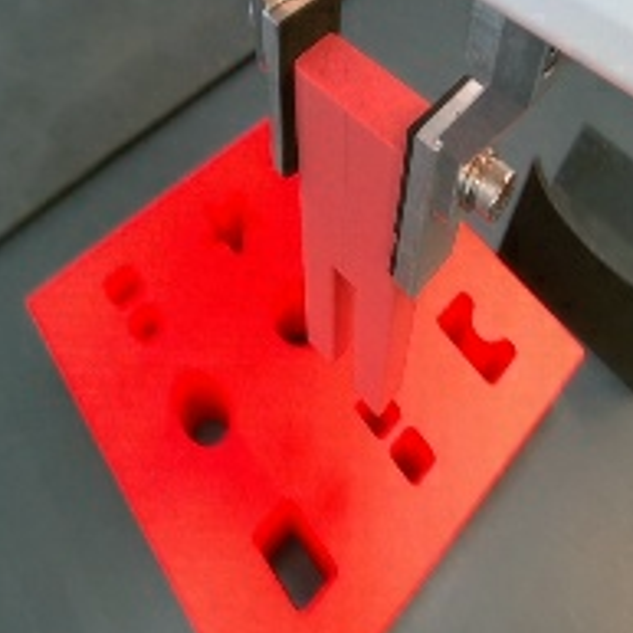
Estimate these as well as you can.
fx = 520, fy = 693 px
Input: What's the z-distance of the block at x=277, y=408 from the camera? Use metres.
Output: 0.273
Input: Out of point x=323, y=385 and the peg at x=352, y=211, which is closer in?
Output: peg at x=352, y=211
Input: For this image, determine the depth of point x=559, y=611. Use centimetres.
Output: 28.0
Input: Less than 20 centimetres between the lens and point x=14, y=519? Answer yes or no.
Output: no
